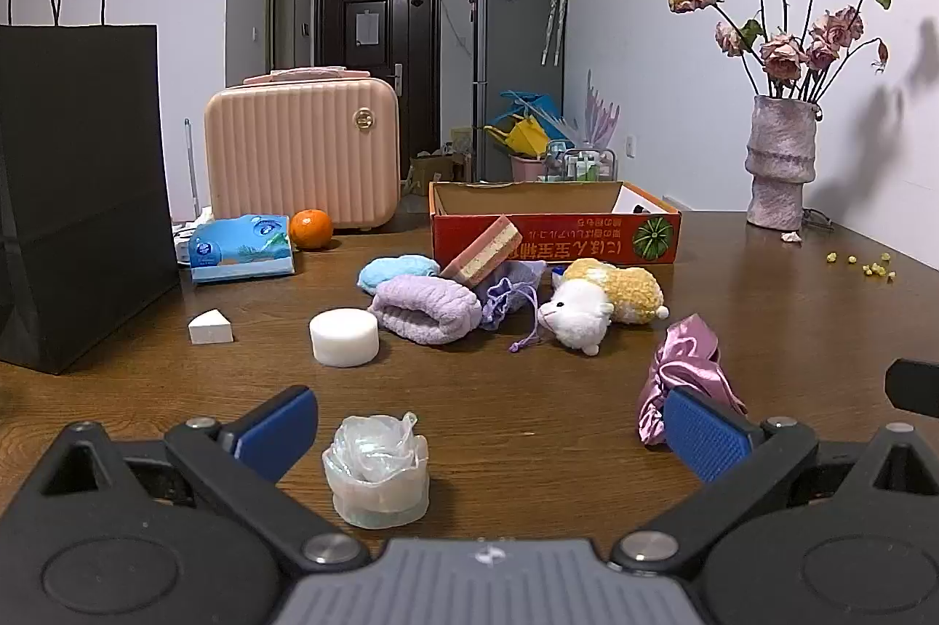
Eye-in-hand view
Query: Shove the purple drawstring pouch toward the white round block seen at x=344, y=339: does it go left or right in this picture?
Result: left
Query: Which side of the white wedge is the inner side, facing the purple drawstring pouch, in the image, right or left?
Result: right
